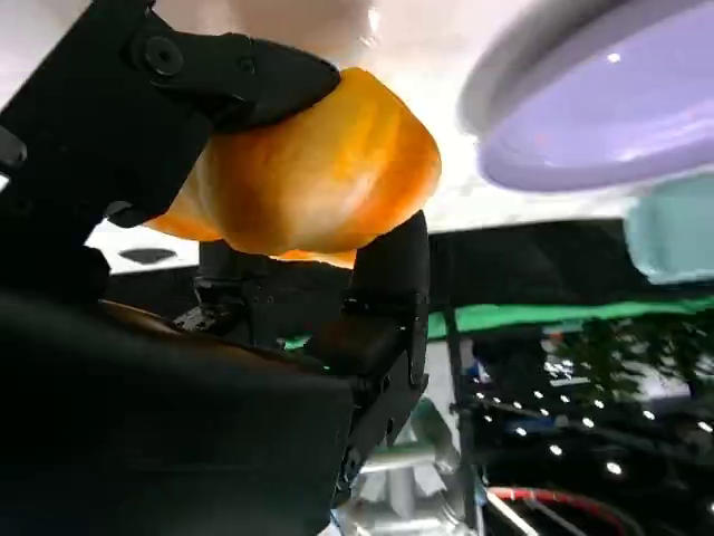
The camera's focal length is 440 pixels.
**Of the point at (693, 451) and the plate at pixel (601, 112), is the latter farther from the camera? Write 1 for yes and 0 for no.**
0

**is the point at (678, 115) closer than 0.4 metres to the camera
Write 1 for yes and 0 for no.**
1

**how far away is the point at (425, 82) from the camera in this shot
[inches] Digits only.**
7.8

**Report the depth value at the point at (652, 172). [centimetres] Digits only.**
28.7

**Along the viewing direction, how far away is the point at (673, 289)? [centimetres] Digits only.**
89.5

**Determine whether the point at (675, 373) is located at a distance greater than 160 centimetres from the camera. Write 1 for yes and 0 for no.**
1

